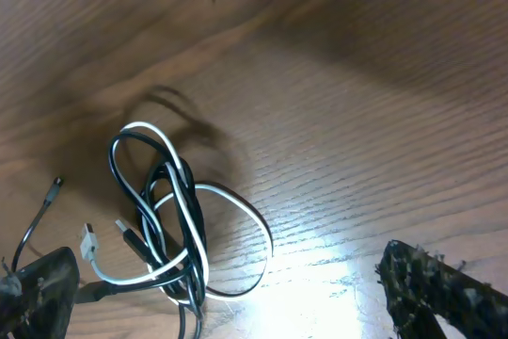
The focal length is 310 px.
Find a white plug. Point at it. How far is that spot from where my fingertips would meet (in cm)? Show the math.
Where the fingertips would meet: pixel (221, 280), depth ≈ 9.5 cm
White plug: pixel (89, 245), depth ≈ 26.7 cm
Forward = object depth - fingertip depth = 26.7 - 9.5 = 17.2 cm
Right of the fingertips ≈ -11.6 cm
Down from the fingertips ≈ 3.3 cm
Straight-line distance = √(forward² + right² + down²) = √(17.2² + (-11.6)² + 3.3²) = 21.0 cm
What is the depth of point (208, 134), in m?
0.225
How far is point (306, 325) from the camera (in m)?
0.224
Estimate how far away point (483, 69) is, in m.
0.166
